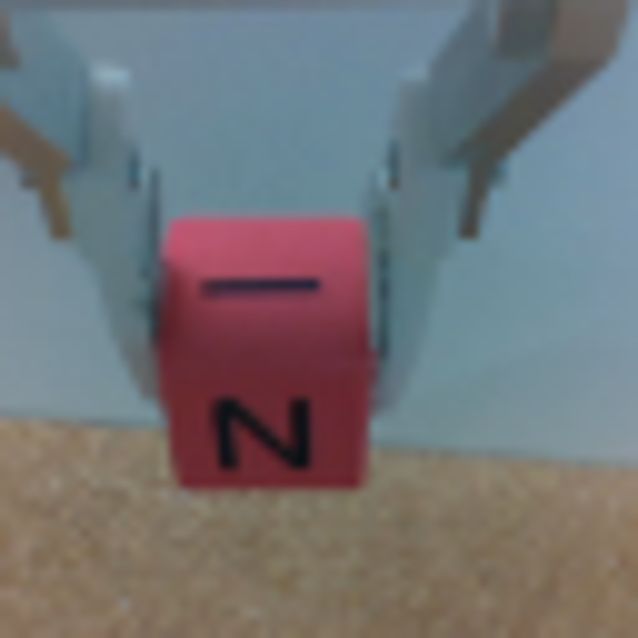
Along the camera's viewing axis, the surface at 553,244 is 0.40 metres out.
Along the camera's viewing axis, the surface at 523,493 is 0.43 metres out.
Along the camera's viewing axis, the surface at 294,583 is 0.37 metres out.
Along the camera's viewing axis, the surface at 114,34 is 0.35 metres out.
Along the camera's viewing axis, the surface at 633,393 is 0.44 metres out.
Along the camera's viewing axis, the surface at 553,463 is 0.45 metres out.
